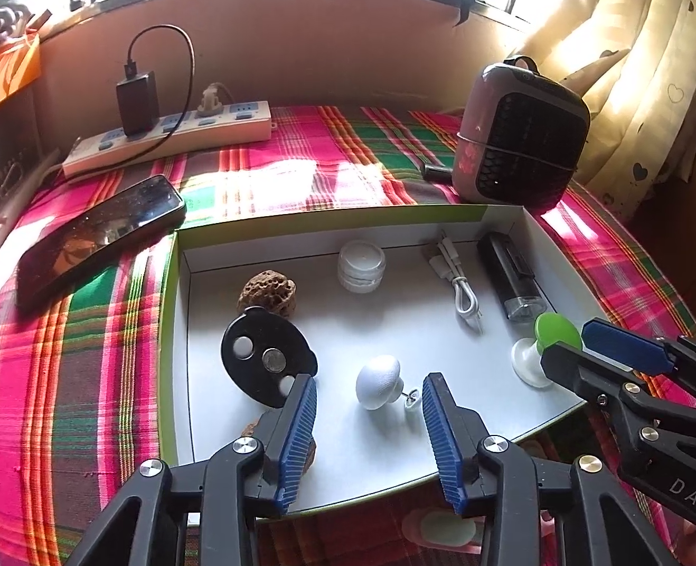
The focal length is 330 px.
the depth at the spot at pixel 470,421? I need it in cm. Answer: The spot at pixel 470,421 appears at a camera distance of 8.4 cm.
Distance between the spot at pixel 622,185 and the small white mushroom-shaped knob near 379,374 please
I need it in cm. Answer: In the real scene, the spot at pixel 622,185 and the small white mushroom-shaped knob near 379,374 are separated by 91.3 cm, point to point.
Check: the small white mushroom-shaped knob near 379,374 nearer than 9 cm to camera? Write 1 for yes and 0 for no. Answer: 0
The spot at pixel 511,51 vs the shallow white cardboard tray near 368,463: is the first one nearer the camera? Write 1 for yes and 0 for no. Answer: 0
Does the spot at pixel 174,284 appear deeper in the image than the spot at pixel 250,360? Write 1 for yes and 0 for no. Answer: 1
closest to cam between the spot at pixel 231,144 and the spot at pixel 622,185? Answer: Looking at the spot at pixel 231,144 and the spot at pixel 622,185, what sits nearer the lens is the spot at pixel 231,144.
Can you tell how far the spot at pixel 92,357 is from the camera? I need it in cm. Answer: The photo places the spot at pixel 92,357 at a depth of 14.0 cm.
